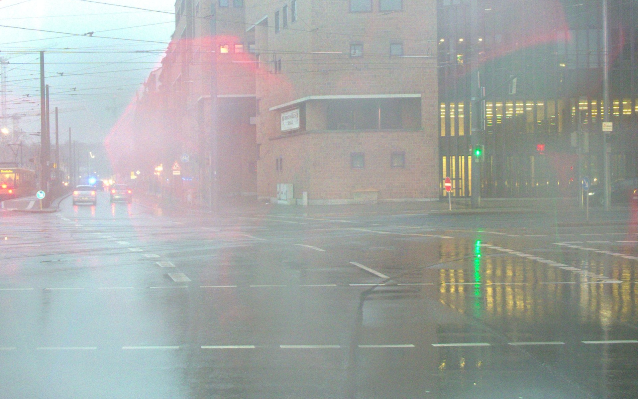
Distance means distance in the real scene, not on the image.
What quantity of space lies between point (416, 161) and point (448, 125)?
2851 mm

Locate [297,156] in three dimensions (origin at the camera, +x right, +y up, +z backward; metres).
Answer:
(-1.27, 2.53, -74.73)

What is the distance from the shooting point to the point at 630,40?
142 ft

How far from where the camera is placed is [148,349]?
9.87 metres

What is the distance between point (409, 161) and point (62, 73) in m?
57.2

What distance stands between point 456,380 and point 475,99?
60631 mm

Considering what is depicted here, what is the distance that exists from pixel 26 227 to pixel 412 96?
2407 cm

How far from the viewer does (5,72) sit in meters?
13.1

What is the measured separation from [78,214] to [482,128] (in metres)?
21.7

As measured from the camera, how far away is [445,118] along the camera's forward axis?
224ft

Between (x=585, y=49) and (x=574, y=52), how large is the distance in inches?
18.1

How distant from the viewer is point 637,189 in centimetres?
4373

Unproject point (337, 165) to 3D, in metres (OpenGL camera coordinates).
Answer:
(1.26, 1.82, -68.72)

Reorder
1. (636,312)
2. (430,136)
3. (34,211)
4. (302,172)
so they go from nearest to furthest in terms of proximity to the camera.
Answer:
1. (636,312)
2. (34,211)
3. (430,136)
4. (302,172)

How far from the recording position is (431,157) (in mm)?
68416

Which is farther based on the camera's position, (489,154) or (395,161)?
(395,161)

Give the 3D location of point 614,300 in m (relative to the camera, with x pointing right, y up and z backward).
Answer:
(11.50, -4.03, -43.98)

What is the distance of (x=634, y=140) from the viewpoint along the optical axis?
43742mm

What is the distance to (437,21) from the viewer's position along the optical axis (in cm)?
6825

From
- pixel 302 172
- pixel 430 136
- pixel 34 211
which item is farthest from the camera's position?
pixel 302 172

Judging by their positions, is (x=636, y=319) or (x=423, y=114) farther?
(x=423, y=114)

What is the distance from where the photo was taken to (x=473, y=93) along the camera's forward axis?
68.1 metres

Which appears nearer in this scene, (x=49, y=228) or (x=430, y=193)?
(x=49, y=228)
